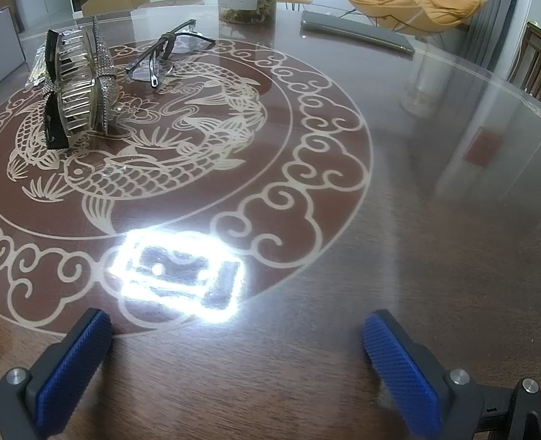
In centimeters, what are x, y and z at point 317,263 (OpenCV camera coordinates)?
(2.3, 2.1, 14.5)

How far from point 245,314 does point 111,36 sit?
1.365 ft

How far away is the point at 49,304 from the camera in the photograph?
0.360ft

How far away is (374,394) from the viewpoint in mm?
108

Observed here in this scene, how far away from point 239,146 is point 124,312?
12.4 cm

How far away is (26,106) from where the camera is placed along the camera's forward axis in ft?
0.672

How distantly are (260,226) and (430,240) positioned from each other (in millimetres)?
104

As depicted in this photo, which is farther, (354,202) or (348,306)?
(354,202)

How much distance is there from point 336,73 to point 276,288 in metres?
0.248

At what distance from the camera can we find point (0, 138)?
174mm

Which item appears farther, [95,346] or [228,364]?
[228,364]

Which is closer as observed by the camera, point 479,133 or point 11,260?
point 11,260

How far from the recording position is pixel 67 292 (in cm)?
11.6

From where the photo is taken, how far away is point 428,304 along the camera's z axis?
0.453 feet

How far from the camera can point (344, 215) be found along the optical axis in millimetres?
166

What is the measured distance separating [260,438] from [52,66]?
233 mm

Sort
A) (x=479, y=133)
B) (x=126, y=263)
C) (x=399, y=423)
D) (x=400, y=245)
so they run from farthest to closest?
(x=479, y=133) → (x=400, y=245) → (x=126, y=263) → (x=399, y=423)

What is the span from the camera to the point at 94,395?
0.090 m

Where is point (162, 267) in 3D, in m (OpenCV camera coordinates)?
(-0.050, 0.023, 0.133)

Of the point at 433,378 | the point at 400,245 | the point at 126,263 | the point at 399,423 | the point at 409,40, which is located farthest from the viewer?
the point at 409,40

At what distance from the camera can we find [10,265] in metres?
0.115

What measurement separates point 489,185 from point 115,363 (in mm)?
292

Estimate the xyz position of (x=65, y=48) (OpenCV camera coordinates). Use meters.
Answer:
(-0.132, -0.118, 0.141)
